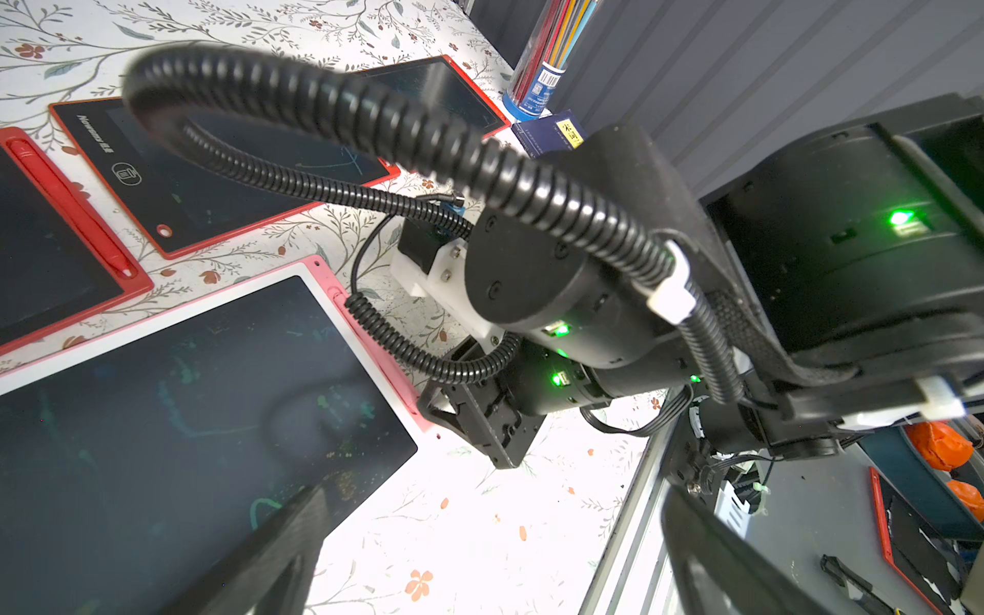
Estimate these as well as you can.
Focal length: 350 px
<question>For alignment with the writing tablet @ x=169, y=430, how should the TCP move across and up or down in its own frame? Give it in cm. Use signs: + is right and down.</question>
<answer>-19.2, 6.6</answer>
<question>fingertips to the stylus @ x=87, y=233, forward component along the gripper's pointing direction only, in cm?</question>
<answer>16.0</answer>
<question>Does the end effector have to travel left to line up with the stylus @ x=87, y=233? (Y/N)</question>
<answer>Y.</answer>
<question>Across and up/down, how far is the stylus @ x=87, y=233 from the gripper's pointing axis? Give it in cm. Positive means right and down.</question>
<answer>-26.6, -2.6</answer>
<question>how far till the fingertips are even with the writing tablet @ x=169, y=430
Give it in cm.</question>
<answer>9.0</answer>
